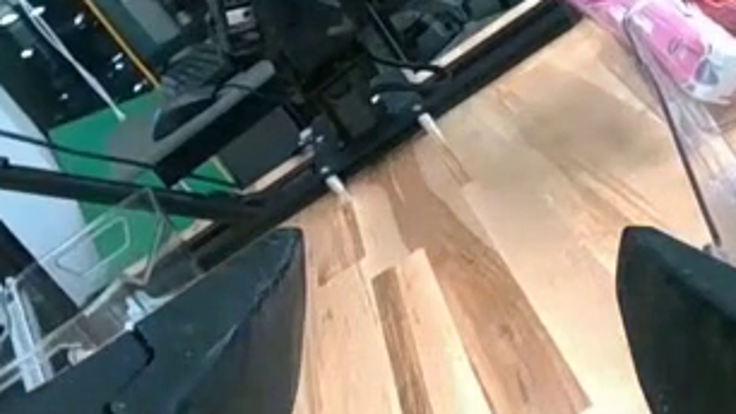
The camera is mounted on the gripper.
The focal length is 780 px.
Question: In this picture, how far from the camera is the spot at pixel x=426, y=261? Round it.
Answer: The spot at pixel x=426, y=261 has a depth from the camera of 54 cm.

Question: Estimate the real-world distance between the spot at pixel x=171, y=400 and the spot at pixel x=467, y=71. Round it.
Answer: As the crow flies, the spot at pixel x=171, y=400 to the spot at pixel x=467, y=71 is 73 cm.

Question: Estimate depth: the spot at pixel x=111, y=285. Round it.
Answer: The depth of the spot at pixel x=111, y=285 is 80 cm.

Question: farther from camera: the spot at pixel x=171, y=400 than the spot at pixel x=585, y=323?
Answer: no

Question: How far is the spot at pixel x=426, y=261 located from the spot at pixel x=167, y=85? Round it.
Answer: The Euclidean distance from the spot at pixel x=426, y=261 to the spot at pixel x=167, y=85 measures 105 cm.

